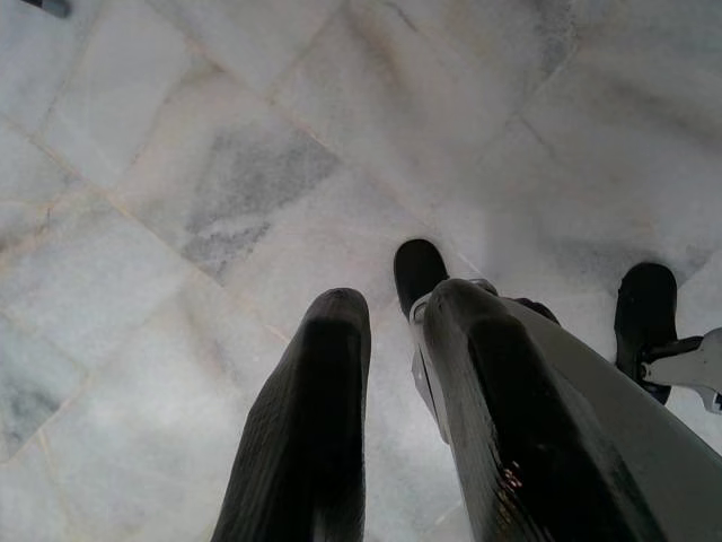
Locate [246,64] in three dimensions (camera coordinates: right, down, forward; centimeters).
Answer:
(-16.6, -29.0, 64.8)

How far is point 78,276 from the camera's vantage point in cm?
68.8

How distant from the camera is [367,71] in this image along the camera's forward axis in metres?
0.636

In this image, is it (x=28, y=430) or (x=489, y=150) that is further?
(x=28, y=430)

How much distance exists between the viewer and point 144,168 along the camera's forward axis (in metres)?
0.668

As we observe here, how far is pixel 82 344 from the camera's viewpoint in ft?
2.279

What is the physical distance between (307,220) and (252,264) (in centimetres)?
10.2

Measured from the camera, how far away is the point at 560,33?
24.22 inches

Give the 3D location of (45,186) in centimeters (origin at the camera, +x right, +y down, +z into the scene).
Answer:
(-47.5, -12.5, 68.4)

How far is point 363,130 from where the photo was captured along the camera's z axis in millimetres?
640

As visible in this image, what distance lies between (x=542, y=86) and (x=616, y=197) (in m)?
0.180

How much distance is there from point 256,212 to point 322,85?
0.657ft

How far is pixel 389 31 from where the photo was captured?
631mm

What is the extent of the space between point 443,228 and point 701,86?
383 millimetres

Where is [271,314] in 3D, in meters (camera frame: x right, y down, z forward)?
(-0.134, 0.063, 0.664)

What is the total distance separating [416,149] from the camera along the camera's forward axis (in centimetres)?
63.6

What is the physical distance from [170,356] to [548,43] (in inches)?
27.24

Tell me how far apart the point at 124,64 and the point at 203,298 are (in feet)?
1.171

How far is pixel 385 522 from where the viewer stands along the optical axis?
66.9 centimetres
